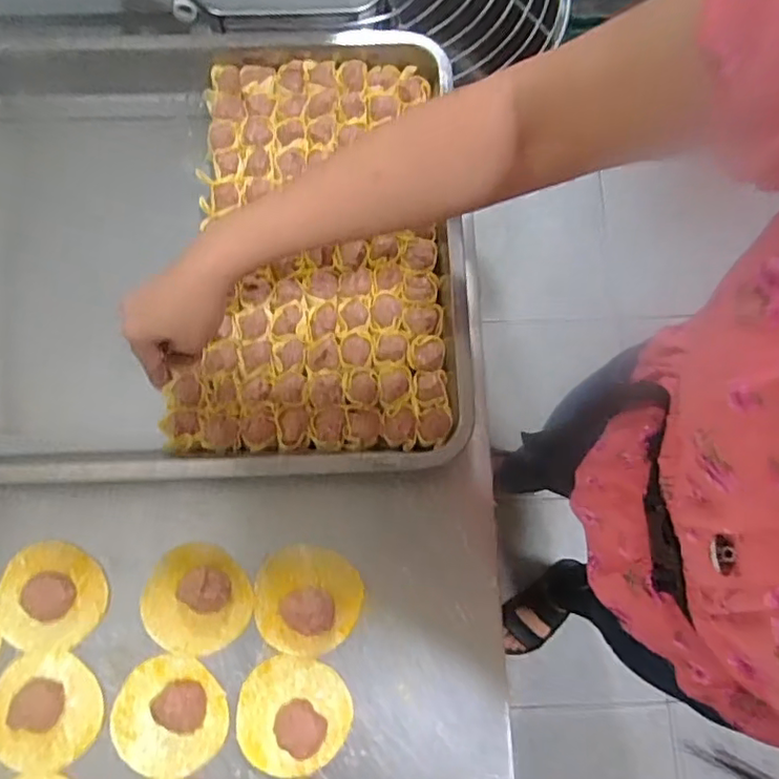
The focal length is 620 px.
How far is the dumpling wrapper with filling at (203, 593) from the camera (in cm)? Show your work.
Endpoints: (198, 542), (198, 658)
True size ≈ 8.8 cm
Size in pixels = 658 - 542 = 116 px
Depth = focal length × true size / size in pixels = 620 × 8.8 / 116 = 47.0 cm
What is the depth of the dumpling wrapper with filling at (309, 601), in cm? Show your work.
Endpoints: (309, 546), (309, 657)
True size ≈ 8.6 cm
Size in pixels = 657 - 546 = 111 px
Depth = focal length × true size / size in pixels = 620 × 8.6 / 111 = 48.0 cm
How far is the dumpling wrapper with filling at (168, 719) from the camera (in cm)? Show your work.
Endpoints: (169, 653), (169, 778)
True size ≈ 9.2 cm
Size in pixels = 778 - 653 = 125 px
Depth = focal length × true size / size in pixels = 620 × 9.2 / 125 = 45.6 cm
